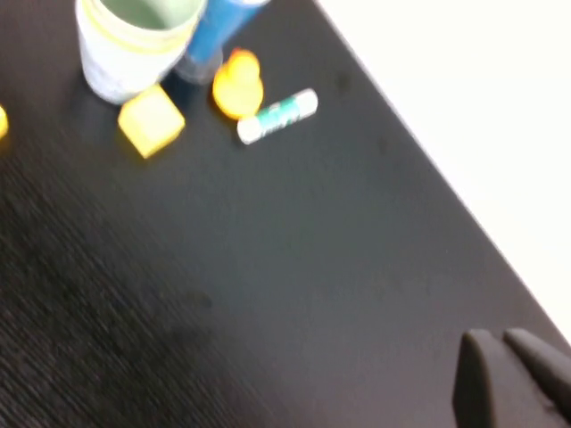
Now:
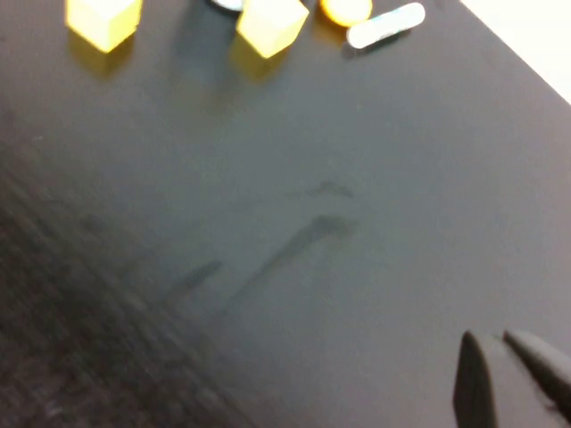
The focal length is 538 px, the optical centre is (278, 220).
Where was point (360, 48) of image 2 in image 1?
[247, 142]
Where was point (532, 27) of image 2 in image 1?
[438, 104]
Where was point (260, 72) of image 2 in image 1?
[137, 172]
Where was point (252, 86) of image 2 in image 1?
[126, 188]
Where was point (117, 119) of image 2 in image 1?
out of view
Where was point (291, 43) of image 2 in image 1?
[172, 141]
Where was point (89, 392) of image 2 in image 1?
out of view
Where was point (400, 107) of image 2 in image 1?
[274, 205]
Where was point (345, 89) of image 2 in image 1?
[222, 187]
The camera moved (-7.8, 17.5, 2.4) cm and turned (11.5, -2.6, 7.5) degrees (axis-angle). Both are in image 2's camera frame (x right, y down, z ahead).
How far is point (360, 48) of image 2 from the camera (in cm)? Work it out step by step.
In image 1: (247, 142)
Lens distortion: small
Corrected for the turn = (247, 142) rotated by (-11.5, 2.6, -7.5) degrees = (269, 253)
Parallax in y = 253 - 48 = 205 px
Pixels from centre = 253 - 220 = 33 px
Depth = (focal length · move down - pixels from centre · move ahead) / parallax = (538 · 17.5 - 33 · 2.4) / 205 = (9415 - 79.2) / 205 = 9335.8 / 205 = 45.5 cm
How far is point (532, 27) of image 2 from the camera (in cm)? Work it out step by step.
In image 1: (438, 104)
Lens distortion: small
Corrected for the turn = (438, 104) rotated by (-11.5, 2.6, -7.5) degrees = (451, 192)
Parallax in y = 192 - 27 = 165 px
Pixels from centre = 192 - 220 = -28 px
Depth = (focal length · move down - pixels from centre · move ahead) / parallax = (538 · 17.5 - (-28) · 2.4) / 165 = (9415 - (-67.2)) / 165 = 9482.2 / 165 = 57.5 cm
